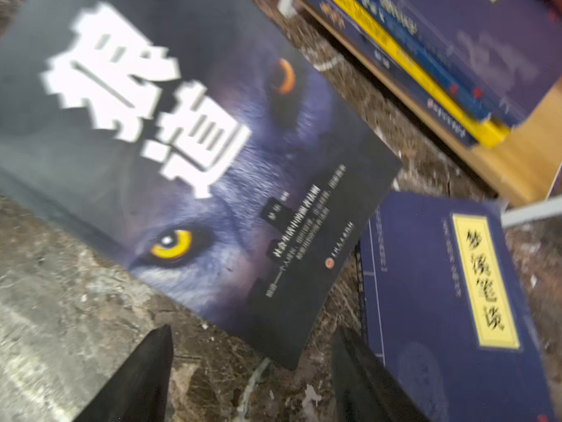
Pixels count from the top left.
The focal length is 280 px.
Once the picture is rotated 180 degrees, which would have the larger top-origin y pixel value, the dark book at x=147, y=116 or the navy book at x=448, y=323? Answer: the dark book
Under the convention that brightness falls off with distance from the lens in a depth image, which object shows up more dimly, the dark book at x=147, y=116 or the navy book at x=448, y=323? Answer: the navy book
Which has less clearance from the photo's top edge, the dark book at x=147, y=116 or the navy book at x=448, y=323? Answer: the dark book
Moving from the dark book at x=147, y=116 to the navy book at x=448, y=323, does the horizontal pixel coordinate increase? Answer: yes
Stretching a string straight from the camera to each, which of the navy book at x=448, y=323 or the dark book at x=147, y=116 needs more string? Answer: the navy book
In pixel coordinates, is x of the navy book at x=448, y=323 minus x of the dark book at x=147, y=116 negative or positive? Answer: positive
